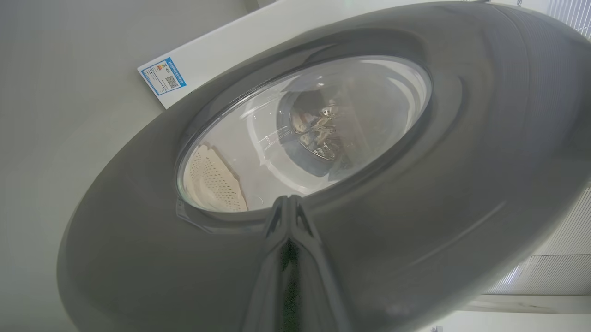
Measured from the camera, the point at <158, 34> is 60.9 centimetres away.
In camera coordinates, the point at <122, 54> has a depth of 52.2 centimetres.
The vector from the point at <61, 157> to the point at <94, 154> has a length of 5.6 centimetres.
